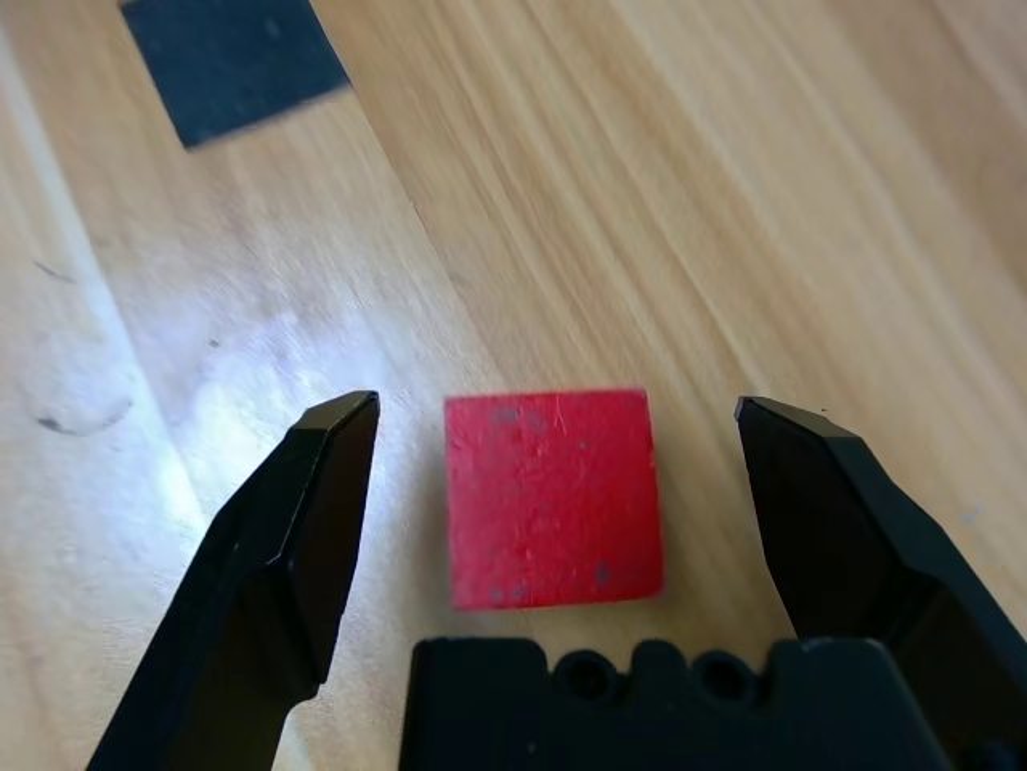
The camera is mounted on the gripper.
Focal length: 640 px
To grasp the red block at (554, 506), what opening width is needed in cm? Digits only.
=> 4.0
